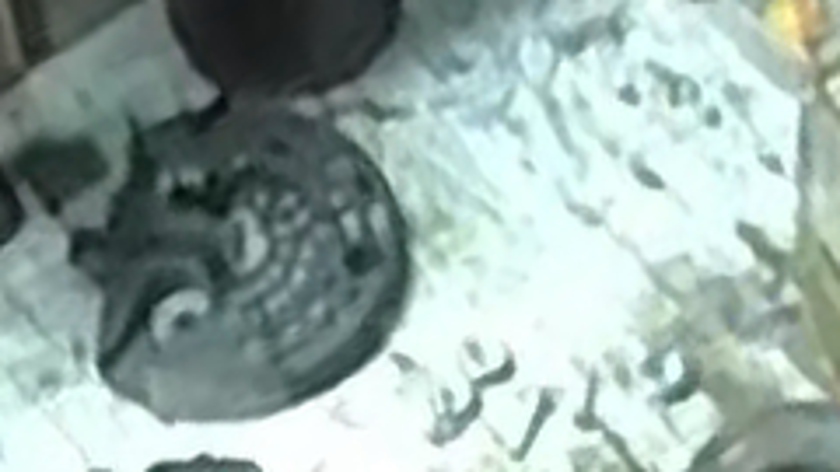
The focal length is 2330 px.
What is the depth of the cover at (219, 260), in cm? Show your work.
Edges: (70, 260), (411, 260)
True size ≈ 11.3 cm
Size in pixels = 411 − 70 = 341 px
Distance from the camera = focal length × true size / size in pixels = 2330 × 11.3 / 341 = 77.2 cm
